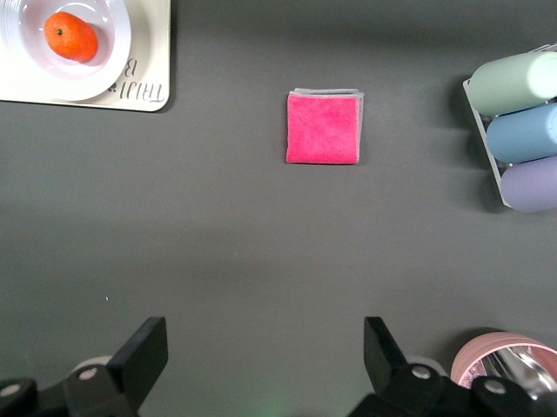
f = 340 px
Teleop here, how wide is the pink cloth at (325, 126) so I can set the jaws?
0.119 metres
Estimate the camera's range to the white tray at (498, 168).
0.550 metres
